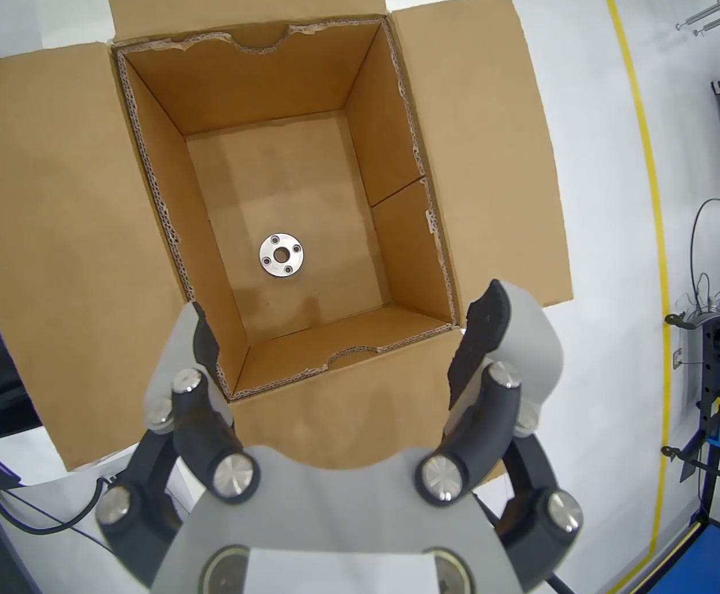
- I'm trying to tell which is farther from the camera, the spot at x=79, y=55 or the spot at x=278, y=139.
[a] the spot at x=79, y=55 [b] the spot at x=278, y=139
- [b]
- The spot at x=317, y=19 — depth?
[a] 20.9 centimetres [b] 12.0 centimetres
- [a]
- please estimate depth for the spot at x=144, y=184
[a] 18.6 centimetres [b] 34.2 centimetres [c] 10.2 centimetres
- [a]
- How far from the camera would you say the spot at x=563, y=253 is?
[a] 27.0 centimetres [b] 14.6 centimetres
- [a]
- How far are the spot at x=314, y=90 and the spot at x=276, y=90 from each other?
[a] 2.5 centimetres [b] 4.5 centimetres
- [b]
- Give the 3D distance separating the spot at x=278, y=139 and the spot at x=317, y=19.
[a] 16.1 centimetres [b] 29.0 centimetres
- [a]
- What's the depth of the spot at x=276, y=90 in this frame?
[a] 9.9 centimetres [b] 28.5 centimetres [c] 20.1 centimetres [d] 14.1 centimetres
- [b]
